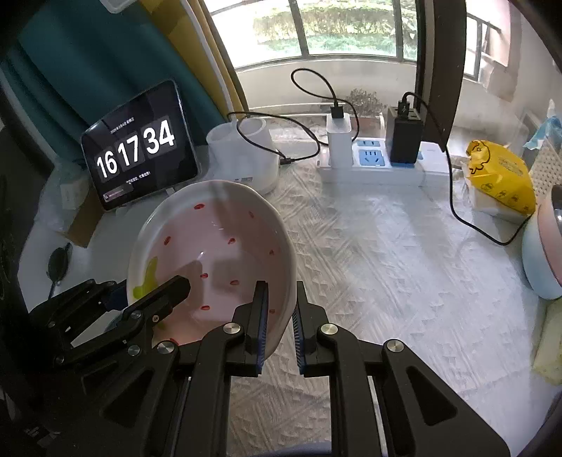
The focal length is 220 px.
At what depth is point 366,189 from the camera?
0.259m

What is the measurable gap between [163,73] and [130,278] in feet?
0.971

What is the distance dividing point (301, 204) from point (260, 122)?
129mm

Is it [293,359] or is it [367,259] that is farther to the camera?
[367,259]

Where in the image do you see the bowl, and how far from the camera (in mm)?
[217, 253], 163 mm

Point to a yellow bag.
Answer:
(498, 175)

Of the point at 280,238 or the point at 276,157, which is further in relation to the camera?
the point at 276,157

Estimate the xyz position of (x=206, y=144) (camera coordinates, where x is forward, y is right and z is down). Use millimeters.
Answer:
(366, -134, -158)

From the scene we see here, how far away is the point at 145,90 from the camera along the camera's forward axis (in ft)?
0.811

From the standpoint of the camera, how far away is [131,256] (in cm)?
12.8

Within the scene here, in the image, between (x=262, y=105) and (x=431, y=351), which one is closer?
(x=431, y=351)

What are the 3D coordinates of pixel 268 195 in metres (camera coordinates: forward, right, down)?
(0.291, -0.013, -0.046)

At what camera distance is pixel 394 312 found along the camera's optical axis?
177mm

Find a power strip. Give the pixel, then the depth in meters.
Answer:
(372,165), 0.247 meters

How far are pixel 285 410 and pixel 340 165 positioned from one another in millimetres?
280

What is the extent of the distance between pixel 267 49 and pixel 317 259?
185.3cm

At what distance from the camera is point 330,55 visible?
1.253 m

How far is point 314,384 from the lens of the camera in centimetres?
16.0

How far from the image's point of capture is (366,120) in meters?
1.273

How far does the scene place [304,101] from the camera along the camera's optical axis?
1.545 metres
